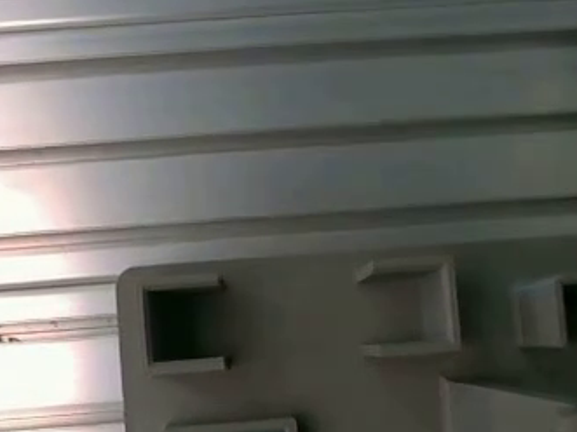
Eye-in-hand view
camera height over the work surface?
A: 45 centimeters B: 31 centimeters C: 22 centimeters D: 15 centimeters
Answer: B
